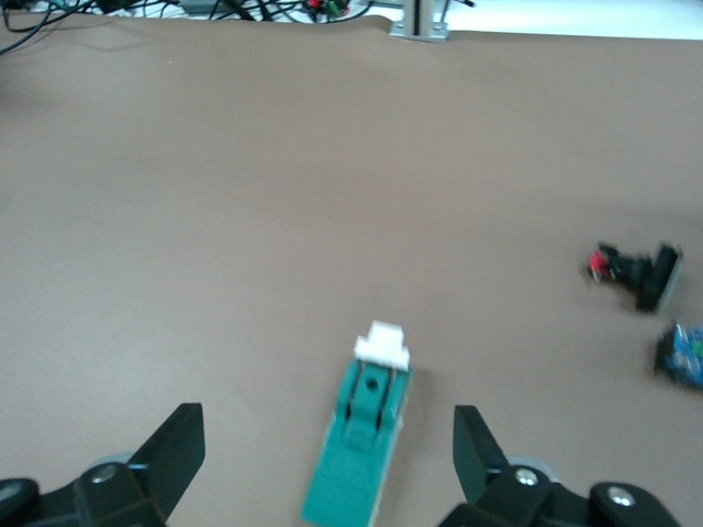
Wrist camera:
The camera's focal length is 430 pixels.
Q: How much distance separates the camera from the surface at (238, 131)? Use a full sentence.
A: The estimated depth of the surface at (238, 131) from the camera is 52.5 cm.
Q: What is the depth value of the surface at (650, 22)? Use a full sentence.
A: The surface at (650, 22) lies at roughly 59.0 cm from the camera.
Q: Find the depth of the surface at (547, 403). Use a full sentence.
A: The surface at (547, 403) is at a depth of 31.4 cm.
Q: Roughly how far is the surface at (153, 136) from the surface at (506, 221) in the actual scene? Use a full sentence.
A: In the real scene, the surface at (153, 136) and the surface at (506, 221) are separated by 43.8 cm, point to point.
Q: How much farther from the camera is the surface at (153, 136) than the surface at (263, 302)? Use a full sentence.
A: Relative to the surface at (263, 302), the surface at (153, 136) is further back by 15.0 cm.
